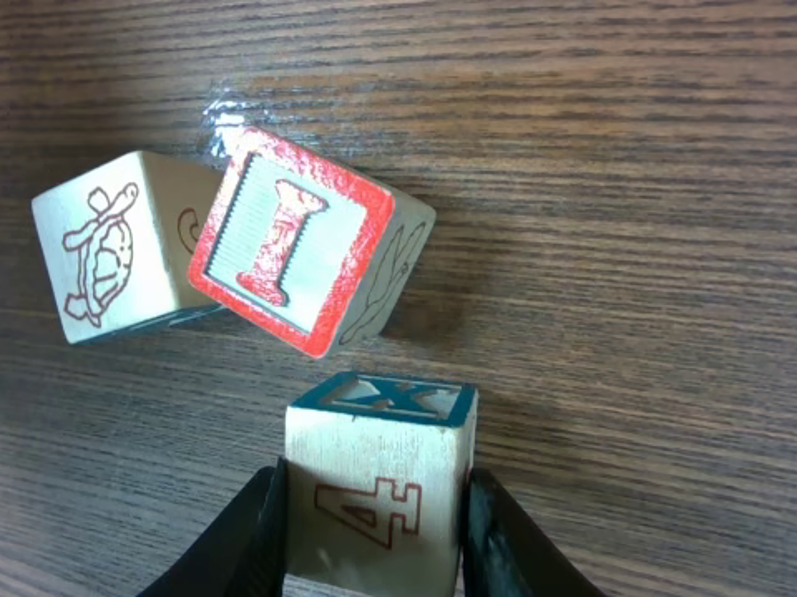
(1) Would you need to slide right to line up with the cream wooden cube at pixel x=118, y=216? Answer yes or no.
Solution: no
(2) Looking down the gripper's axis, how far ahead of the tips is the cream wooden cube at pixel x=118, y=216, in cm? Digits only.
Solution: 2.4
